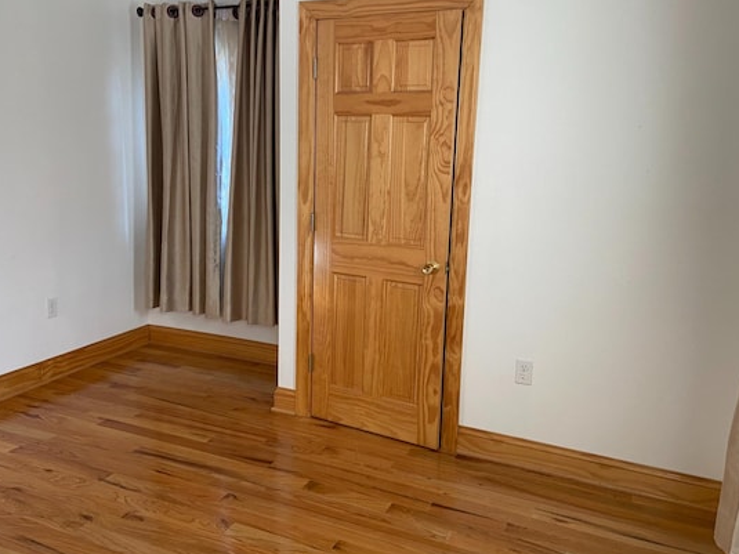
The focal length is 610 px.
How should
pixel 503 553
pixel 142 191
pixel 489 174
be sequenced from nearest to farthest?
pixel 503 553
pixel 489 174
pixel 142 191

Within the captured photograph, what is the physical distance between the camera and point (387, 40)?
2.92m

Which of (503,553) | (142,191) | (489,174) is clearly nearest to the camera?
(503,553)

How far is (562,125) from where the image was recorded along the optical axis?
2.70 metres

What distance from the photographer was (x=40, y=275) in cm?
365

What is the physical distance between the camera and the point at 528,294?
9.42 ft

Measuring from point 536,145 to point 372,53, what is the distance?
2.99 ft

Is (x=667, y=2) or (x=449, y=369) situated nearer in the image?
(x=667, y=2)

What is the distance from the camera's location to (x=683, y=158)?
2552 millimetres

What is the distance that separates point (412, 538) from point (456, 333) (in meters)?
0.99

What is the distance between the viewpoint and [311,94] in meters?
3.10

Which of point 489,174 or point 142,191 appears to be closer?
point 489,174

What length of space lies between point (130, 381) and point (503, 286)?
7.89 ft

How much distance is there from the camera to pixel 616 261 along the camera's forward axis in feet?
8.90

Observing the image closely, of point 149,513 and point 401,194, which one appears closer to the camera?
point 149,513

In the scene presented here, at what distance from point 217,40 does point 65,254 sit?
168 centimetres

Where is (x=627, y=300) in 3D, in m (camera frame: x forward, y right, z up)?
(2.72, 1.12, -0.10)

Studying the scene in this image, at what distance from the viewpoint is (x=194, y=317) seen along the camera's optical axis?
441cm

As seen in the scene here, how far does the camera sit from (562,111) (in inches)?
106

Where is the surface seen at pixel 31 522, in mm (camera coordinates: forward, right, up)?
(2375, -1327, -964)

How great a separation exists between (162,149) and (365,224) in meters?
1.81

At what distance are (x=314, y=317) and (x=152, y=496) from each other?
1192 mm

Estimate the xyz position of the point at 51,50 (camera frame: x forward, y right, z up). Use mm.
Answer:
(3550, -1890, 1347)
